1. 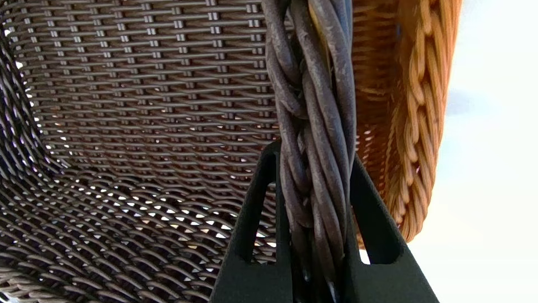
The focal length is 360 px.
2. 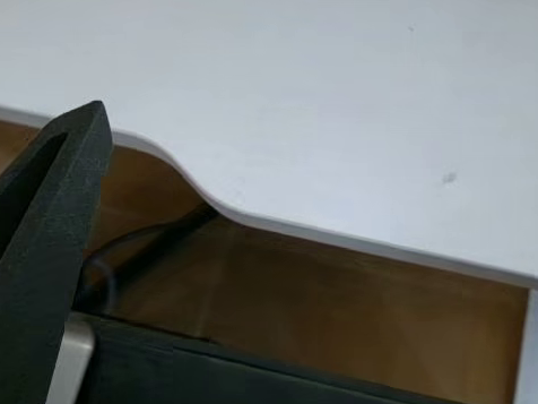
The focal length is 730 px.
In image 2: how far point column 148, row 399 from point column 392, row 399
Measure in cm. 9.2
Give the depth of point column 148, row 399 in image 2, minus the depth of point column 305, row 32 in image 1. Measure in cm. 18.5
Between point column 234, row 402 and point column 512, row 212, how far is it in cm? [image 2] 13.5
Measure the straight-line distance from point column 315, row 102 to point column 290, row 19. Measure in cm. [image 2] 4.8
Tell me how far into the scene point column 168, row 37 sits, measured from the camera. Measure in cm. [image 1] 25.6
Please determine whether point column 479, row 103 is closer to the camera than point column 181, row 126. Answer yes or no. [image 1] Yes
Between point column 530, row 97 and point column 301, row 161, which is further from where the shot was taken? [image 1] point column 530, row 97
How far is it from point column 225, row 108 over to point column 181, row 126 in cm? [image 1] 4.0
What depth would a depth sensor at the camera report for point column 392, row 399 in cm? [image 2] 27.3
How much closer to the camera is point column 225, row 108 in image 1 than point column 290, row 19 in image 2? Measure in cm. 8.6
